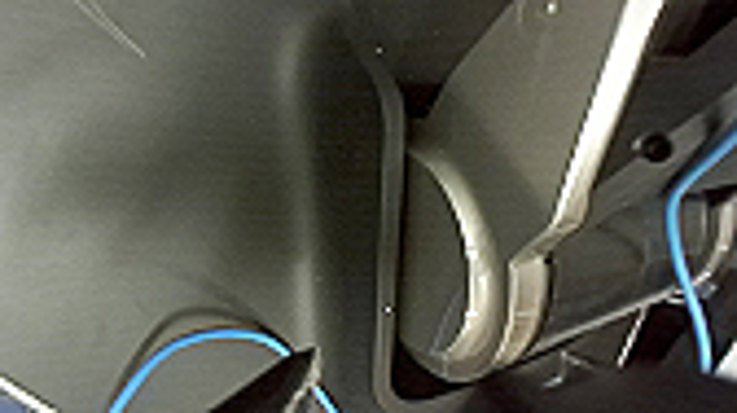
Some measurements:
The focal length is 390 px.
> What is the distance between the camera and the point at column 655, row 235?
A) 81 millimetres
B) 173 millimetres
B) 173 millimetres
> Identify the one closer to the camera: the point at column 168, row 76 or the point at column 511, row 50.
A) the point at column 168, row 76
B) the point at column 511, row 50
B) the point at column 511, row 50
> If you stretched a string from the point at column 511, row 50 straight to the point at column 81, row 309, how long would it be?
A) 384 millimetres
B) 194 millimetres
C) 50 millimetres
D) 98 millimetres
B) 194 millimetres
> Tell me how far into the scene the point at column 81, row 309 sits, measured from the camera.
A) 278 millimetres
B) 163 millimetres
B) 163 millimetres
> Where along the depth axis is the point at column 291, row 54, counting from the camera?
A) 71 millimetres
B) 113 millimetres
C) 180 millimetres
C) 180 millimetres
> Range to the point at column 690, row 94?
A) 106 millimetres
B) 220 millimetres
A) 106 millimetres
